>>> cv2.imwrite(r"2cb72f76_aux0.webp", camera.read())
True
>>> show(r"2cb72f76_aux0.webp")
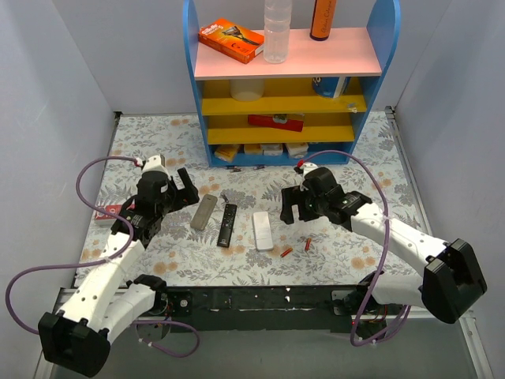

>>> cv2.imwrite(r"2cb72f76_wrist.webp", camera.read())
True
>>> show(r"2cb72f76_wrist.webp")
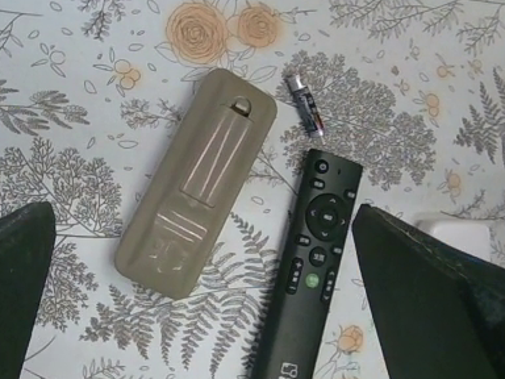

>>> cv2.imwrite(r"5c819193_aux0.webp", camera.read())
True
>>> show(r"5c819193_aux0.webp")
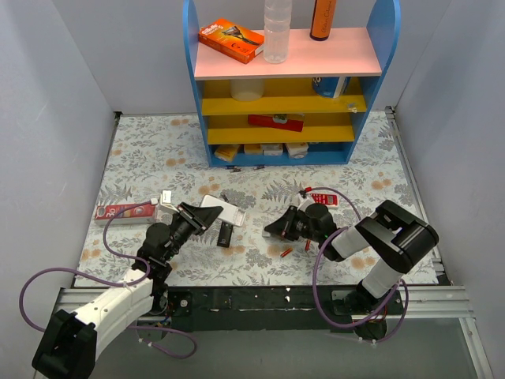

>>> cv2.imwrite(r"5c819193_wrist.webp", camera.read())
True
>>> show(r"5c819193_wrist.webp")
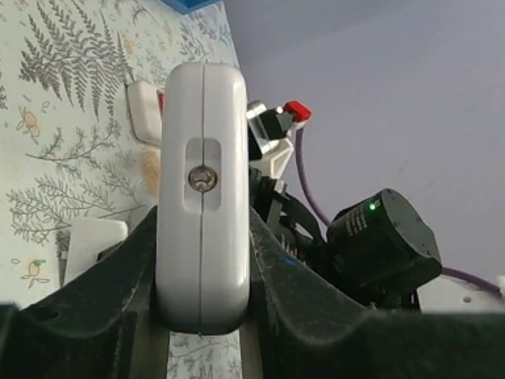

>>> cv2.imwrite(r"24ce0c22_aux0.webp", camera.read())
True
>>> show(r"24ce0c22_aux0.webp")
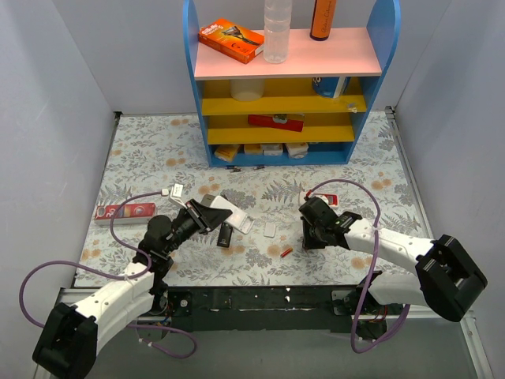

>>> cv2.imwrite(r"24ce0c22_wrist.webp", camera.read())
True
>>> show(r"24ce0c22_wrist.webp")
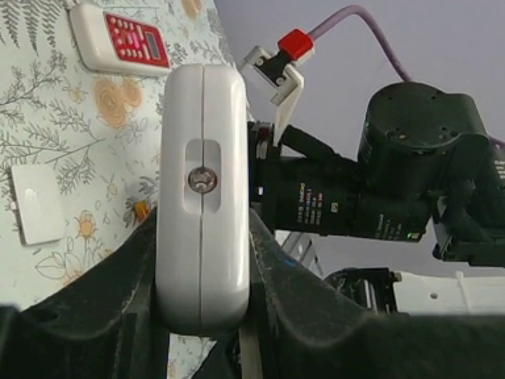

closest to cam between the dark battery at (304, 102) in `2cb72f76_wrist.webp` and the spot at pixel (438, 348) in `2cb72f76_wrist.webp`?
the spot at pixel (438, 348) in `2cb72f76_wrist.webp`
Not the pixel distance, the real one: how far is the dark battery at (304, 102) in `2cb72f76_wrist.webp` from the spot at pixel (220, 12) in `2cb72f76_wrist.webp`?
3.0 inches
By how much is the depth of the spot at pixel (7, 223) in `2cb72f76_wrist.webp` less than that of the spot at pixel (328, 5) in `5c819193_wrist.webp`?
27.4 inches
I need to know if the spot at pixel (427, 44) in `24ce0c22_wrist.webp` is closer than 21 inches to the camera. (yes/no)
no
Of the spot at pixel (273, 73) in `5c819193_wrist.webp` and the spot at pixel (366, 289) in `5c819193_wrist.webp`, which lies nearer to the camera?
the spot at pixel (366, 289) in `5c819193_wrist.webp`
